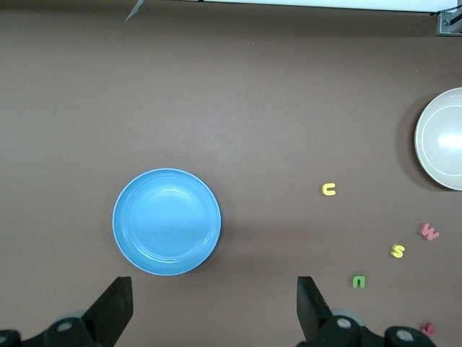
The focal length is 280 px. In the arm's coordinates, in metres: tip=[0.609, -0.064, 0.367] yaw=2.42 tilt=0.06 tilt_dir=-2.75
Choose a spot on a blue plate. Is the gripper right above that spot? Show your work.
Blue plate: pixel (166, 217)
Going straight down, the gripper lands at: (223, 201)
Error right in the picture ~ -0.109 m
Error up in the picture ~ -0.026 m
Picture right, in the arm's axes = (cos(yaw), sin(yaw)) = (cos(2.42), sin(2.42)) = (-0.751, 0.661)
Picture up, in the arm's axes = (-sin(yaw), cos(yaw)) = (-0.661, -0.751)
Move = error right * picture right + error up * picture up = -0.109 * (-0.751, 0.661) + (-0.026) * (-0.661, -0.751) = (0.099, -0.053) m
New position = tip + move = (0.609, -0.064) + (0.099, -0.053) = (0.708, -0.117) m
Distance to move = sqrt(0.099**2 + (-0.053)**2) = 0.112 m
Lined up (within 0.02 m)? 0.112 >= 0.02, so no
